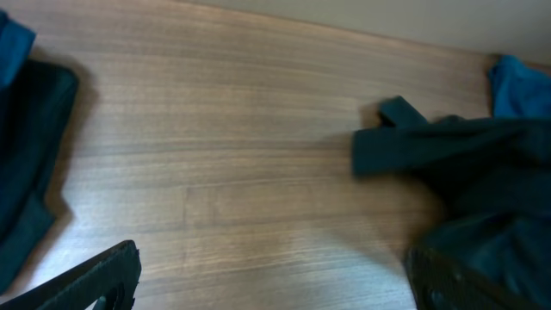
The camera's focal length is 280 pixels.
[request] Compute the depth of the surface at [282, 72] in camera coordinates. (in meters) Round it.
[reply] About 0.44 m.
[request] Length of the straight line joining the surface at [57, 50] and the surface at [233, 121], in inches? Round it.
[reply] About 9 in.
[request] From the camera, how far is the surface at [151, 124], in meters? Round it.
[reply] About 0.35 m.
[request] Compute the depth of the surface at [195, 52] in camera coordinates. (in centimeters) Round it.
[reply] About 40 cm.
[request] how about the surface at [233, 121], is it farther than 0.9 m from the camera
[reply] No.
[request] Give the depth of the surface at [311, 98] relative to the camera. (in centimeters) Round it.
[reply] About 44 cm.
